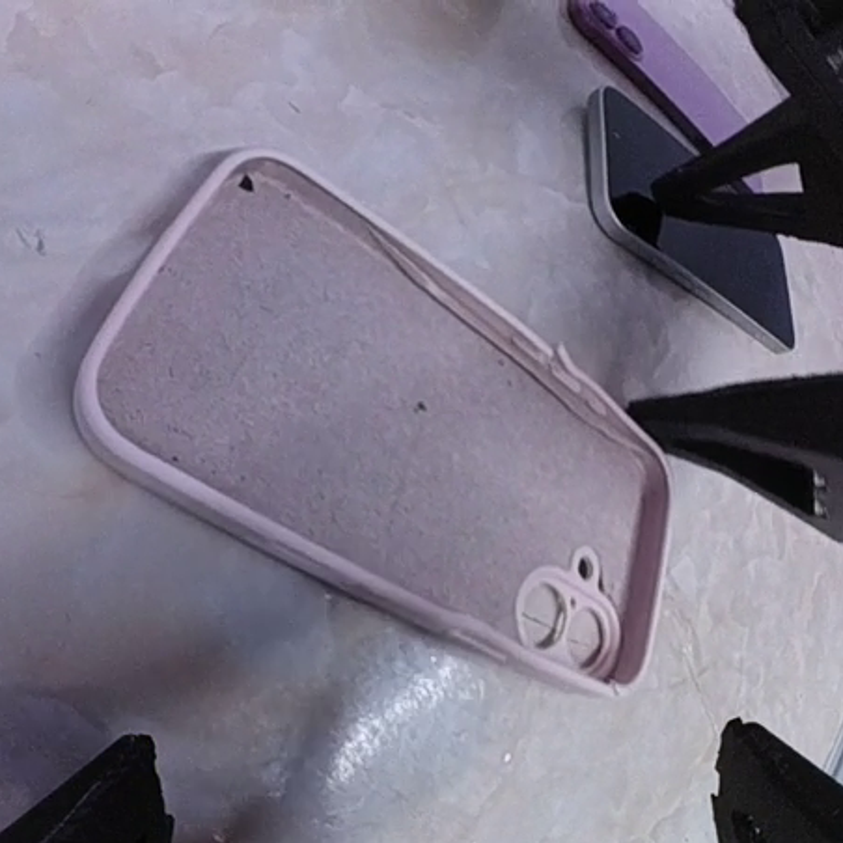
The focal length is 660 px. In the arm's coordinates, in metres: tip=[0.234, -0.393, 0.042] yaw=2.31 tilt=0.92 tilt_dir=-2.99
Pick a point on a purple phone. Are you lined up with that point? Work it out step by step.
Purple phone: at (618, 27)
Spot straight below the gripper: (334, 743)
Offset right in the picture ~ 0.126 m
Offset up in the picture ~ 0.279 m
Picture right, in the arm's axes = (cos(yaw), sin(yaw)) = (cos(2.31), sin(2.31)) = (-0.674, 0.739)
Picture up, in the arm's axes = (-sin(yaw), cos(yaw)) = (-0.739, -0.674)
Move = offset right * picture right + offset up * picture up = 0.126 * (-0.674, 0.739) + 0.279 * (-0.739, -0.674) = (-0.291, -0.095) m
New position = tip + move = (0.234, -0.393) + (-0.291, -0.095) = (-0.057, -0.488) m
Length of the move = sqrt((-0.291)**2 + (-0.095)**2) = 0.306 m
Lined up (within 0.02 m)? 0.306 >= 0.02, so no
